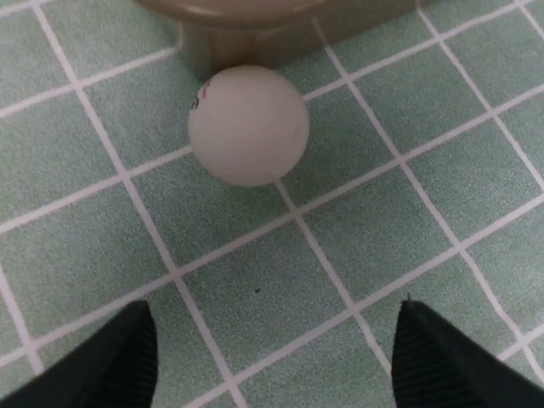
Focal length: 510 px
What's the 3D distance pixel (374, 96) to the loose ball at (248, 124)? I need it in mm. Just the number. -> 76
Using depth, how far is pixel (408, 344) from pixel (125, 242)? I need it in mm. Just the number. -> 103
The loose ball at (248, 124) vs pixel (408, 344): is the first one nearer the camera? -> nope
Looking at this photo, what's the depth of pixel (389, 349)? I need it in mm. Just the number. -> 176
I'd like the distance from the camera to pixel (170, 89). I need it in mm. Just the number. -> 196
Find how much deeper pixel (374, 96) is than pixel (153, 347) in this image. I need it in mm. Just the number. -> 99
